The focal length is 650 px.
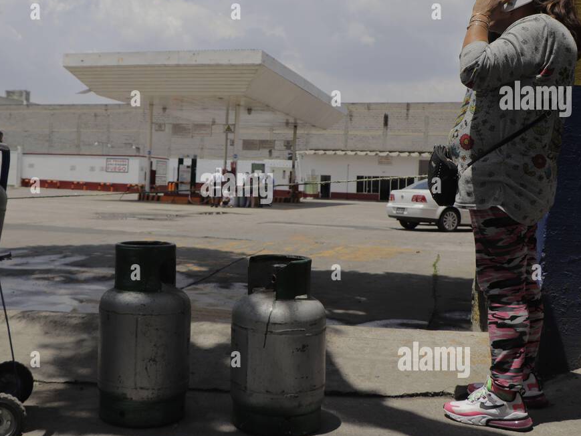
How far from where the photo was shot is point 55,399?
10.8 feet

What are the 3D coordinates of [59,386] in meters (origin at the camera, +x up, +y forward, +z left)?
(-0.93, 3.52, 1.27)

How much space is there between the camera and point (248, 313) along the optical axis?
2903 millimetres

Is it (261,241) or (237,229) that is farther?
(237,229)

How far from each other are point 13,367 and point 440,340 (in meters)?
2.43

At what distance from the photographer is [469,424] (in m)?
3.14

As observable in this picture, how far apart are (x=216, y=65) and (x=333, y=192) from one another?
80.6 feet

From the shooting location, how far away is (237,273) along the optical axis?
7.46 metres

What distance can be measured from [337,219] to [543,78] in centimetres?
1811

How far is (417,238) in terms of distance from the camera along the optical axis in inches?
560

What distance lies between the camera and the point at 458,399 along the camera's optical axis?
136 inches

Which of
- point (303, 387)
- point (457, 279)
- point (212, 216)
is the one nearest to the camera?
point (303, 387)

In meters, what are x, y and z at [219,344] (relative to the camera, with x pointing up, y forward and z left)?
(-0.76, 3.91, 0.43)

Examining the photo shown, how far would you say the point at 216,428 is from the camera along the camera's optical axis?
298cm

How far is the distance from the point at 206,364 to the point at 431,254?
7542mm

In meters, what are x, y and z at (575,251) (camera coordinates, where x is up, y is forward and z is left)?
(-0.18, 3.63, -1.51)

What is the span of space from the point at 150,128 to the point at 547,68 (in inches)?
1098

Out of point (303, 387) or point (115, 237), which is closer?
point (303, 387)

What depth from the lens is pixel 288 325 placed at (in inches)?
112

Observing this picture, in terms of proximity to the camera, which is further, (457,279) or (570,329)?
(457,279)

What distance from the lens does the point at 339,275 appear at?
302 inches

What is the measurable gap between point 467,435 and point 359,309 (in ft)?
8.92

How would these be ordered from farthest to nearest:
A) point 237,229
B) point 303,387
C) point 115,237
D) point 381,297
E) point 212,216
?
1. point 212,216
2. point 237,229
3. point 115,237
4. point 381,297
5. point 303,387
